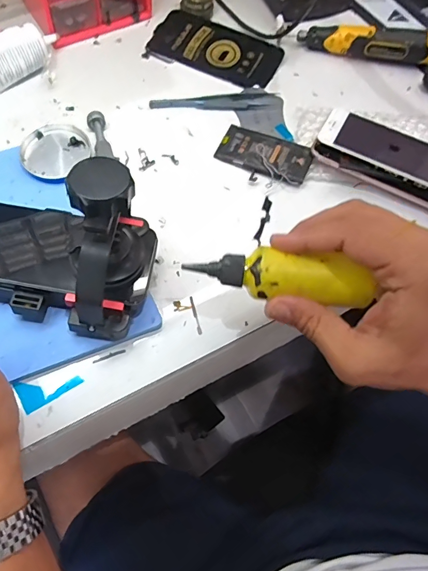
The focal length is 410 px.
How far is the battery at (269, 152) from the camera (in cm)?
38.6
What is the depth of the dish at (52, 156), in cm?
37.8
